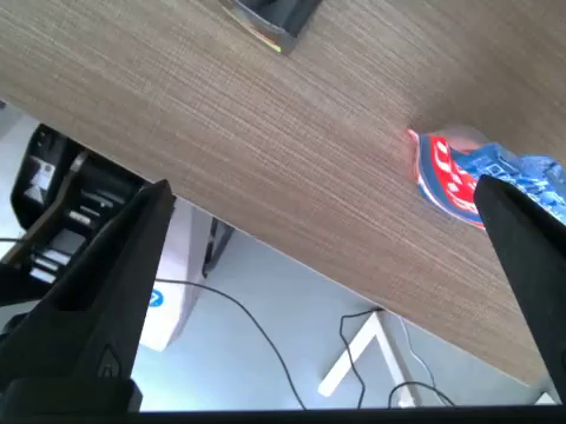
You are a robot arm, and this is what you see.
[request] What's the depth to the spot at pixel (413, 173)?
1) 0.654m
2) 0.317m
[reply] 2
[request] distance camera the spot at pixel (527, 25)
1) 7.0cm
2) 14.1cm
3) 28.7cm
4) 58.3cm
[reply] 3
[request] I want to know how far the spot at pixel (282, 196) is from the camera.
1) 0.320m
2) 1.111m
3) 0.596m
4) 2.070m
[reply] 1
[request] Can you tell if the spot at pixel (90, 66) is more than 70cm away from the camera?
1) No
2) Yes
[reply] 1
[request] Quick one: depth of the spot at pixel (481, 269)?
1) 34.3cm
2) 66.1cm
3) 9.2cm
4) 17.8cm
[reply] 1
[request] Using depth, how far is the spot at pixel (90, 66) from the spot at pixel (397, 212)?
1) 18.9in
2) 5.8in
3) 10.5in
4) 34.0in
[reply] 3
